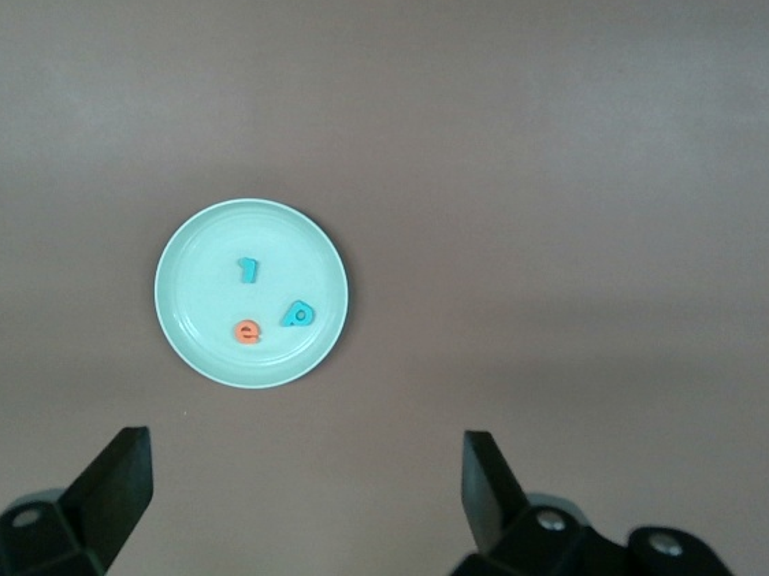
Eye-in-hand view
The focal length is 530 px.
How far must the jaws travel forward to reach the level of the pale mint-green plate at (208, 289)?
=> 16 inches
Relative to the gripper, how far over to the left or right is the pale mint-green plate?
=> Left: 5 inches
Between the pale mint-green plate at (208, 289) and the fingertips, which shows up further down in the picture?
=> The fingertips
